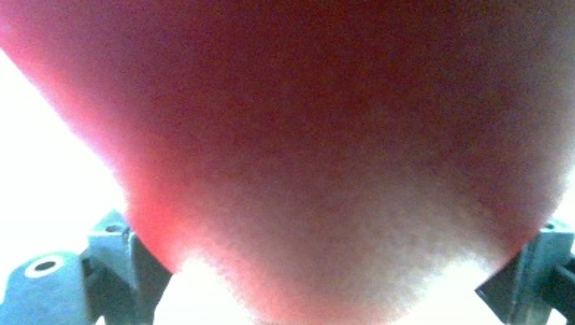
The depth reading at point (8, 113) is 22.7 cm.
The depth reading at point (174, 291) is 12.8 cm.
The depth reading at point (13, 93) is 24.4 cm.
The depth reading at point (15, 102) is 23.6 cm.
